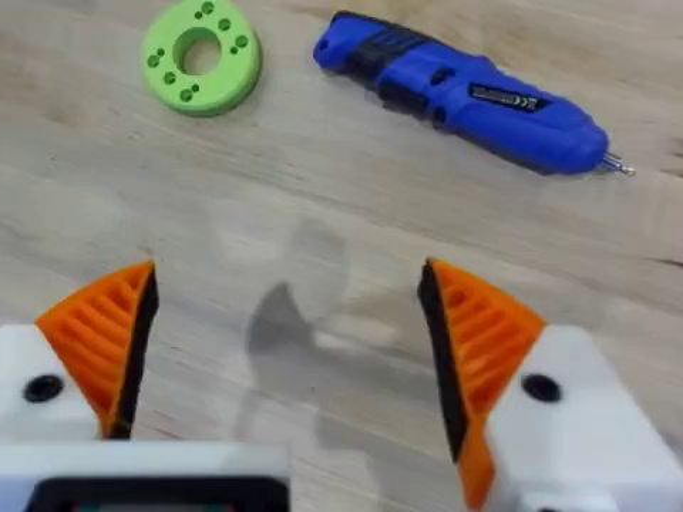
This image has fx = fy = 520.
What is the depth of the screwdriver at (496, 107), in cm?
36.5
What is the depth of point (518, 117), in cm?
33.6
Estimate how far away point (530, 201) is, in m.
0.37
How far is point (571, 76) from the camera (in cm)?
37.6
